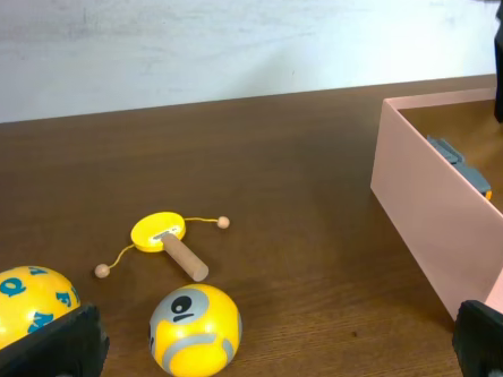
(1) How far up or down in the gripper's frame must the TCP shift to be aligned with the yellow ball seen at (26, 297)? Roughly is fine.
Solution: Down 8 centimeters.
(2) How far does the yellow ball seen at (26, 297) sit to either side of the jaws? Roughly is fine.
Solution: Left 16 centimeters.
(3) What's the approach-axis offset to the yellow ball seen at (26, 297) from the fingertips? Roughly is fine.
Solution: 10 centimeters.
